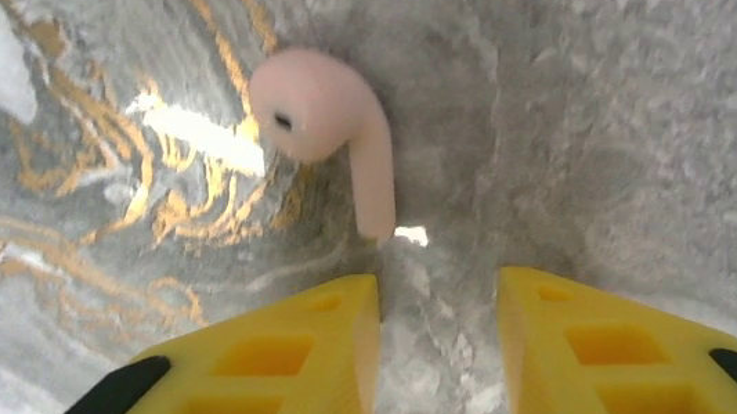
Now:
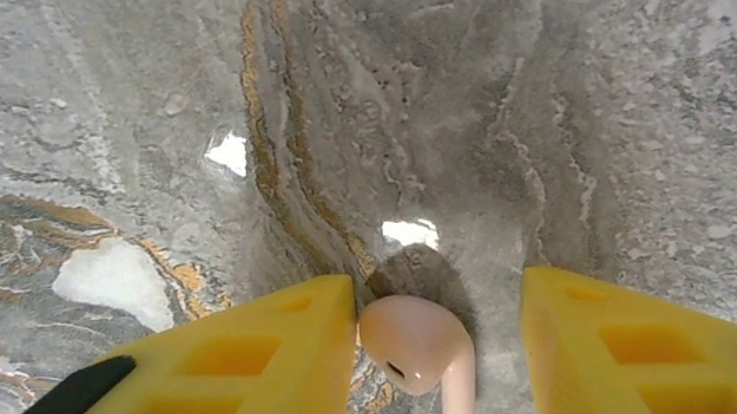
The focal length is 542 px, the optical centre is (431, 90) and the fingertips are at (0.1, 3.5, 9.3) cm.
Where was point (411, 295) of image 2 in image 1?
[311, 52]
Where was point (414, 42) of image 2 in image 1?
out of view
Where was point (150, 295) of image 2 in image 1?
[6, 65]
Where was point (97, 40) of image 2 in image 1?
out of view
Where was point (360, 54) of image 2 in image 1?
out of view
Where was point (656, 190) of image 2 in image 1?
out of view
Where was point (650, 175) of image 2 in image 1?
out of view
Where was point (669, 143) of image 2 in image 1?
out of view
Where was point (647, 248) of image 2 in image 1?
out of view
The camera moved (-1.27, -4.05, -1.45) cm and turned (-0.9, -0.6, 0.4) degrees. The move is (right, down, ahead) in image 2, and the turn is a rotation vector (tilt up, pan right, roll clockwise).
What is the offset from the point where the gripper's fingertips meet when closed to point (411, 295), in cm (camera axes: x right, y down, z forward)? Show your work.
In image 1: (311, 52)
Lens distortion: small
With the camera's turn undone = (311, 52) rotated by (0.9, 0.6, -0.4) degrees = (317, 44)
Parallax in y = 44 - 295 = -251 px
Pixels from centre = 44 - 90 = -46 px
Depth = (focal length * move down - pixels from centre * move ahead) / parallax = (542 * (-4.05) - (-46) * (-1.45)) / (-251) = (-2195.1 - 66.7) / (-251) = -2261.8 / (-251) = 9.0 cm
Right of the camera = (x - centre x) * depth / focal length = (411 - 431) * 9.0 / 542 = -0.3 cm
Down from the camera = (y - centre y) * depth / focal length = (295 - 90) * 9.0 / 542 = 3.4 cm
From the fingertips = (right, down, depth) - fingertips = (-0.3, 3.4, 9.0) - (0.1, 3.5, 9.3) = (-0.4, -0.1, -0.3) cm
Between the fingers? yes
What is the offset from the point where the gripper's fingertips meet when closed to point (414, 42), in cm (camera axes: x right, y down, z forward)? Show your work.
In image 1: out of view, so can't triangulate
Depth: about 7.7 cm
Right of the camera = (x - centre x) * depth / focal length = (414 - 431) * 7.7 / 542 = -0.2 cm
Down from the camera = (y - centre y) * depth / focal length = (42 - 90) * 7.7 / 542 = -0.7 cm
From the fingertips = (right, down, depth) - fingertips = (-0.2, -0.7, 7.7) - (0.1, 3.5, 9.3) = (-0.3, -4.2, -1.6) cm
Between the fingers? no
